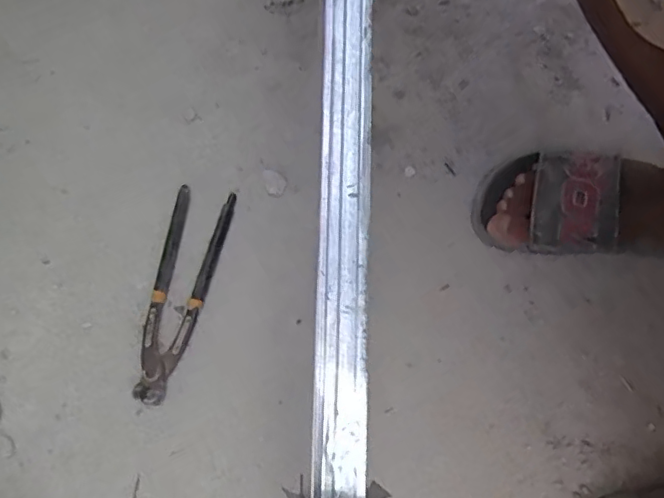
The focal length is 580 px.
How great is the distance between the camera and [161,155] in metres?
0.624

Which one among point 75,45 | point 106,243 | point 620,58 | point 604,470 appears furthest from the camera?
point 75,45

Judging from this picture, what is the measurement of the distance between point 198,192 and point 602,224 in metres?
0.397

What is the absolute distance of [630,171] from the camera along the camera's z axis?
55.5 centimetres

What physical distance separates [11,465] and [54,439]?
42mm

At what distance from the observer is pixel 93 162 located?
2.043 feet

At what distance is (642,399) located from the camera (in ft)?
1.768

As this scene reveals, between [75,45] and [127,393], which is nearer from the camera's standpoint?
[127,393]

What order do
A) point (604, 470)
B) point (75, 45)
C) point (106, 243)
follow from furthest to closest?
1. point (75, 45)
2. point (106, 243)
3. point (604, 470)

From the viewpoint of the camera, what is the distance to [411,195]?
0.612 meters

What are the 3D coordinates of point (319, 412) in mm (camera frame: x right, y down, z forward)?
(-8, 102, 361)

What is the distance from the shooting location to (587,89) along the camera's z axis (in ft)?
2.156

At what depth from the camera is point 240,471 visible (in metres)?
0.522

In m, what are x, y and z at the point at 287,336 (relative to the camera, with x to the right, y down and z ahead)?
(-0.043, 0.084, 0.556)

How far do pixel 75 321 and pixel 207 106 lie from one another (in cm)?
27.0

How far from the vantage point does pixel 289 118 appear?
2.111 feet

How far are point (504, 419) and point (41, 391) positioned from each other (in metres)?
0.431

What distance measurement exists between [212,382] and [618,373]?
383 mm

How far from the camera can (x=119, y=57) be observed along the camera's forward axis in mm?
661

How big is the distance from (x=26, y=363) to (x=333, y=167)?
374 mm

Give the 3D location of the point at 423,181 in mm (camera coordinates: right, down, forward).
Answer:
(98, -72, 618)

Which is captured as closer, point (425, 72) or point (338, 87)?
point (338, 87)
